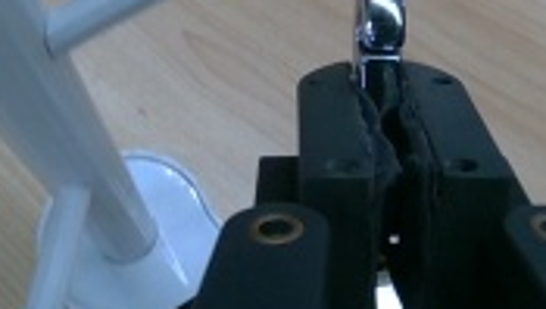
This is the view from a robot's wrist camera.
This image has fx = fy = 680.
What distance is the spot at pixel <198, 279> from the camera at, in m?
0.232 m
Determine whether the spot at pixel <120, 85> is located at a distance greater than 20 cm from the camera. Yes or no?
Yes
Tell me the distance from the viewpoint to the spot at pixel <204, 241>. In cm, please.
23.6 cm
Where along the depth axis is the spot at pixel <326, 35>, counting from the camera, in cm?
28.0 cm
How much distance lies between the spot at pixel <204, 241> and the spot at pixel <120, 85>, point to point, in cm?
7.7 cm
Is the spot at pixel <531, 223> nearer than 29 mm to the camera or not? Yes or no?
No
